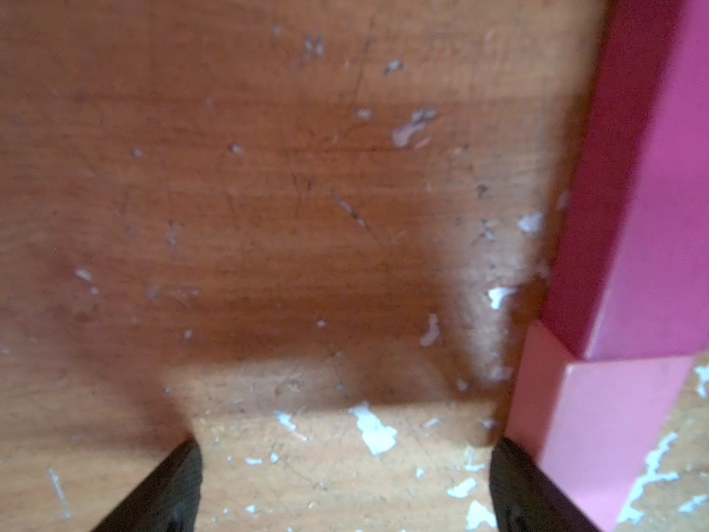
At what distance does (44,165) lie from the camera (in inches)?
2.37

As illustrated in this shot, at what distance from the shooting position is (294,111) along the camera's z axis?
0.060 metres

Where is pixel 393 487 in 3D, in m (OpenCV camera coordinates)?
(0.012, 0.064, 0.105)

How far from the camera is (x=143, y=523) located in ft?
0.225

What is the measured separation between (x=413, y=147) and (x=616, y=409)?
2.75 inches

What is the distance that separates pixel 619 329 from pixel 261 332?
7.3 cm

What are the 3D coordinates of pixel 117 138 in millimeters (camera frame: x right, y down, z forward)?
(-42, -21, 59)

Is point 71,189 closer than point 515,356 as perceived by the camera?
Yes

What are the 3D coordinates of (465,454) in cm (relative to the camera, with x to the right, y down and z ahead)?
(3.2, 5.2, 10.2)

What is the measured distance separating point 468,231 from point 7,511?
148mm

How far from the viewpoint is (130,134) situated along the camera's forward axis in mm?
59

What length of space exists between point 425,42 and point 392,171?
0.020 metres

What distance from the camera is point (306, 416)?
91mm

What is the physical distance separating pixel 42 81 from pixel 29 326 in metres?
0.049

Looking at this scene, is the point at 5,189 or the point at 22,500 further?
the point at 22,500

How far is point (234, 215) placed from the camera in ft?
0.219

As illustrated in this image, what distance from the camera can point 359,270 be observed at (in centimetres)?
7.4

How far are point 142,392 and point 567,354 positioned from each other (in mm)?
98

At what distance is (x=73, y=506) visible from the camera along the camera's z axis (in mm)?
98

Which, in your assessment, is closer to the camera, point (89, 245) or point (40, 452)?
point (89, 245)

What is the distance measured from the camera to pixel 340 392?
0.088 meters
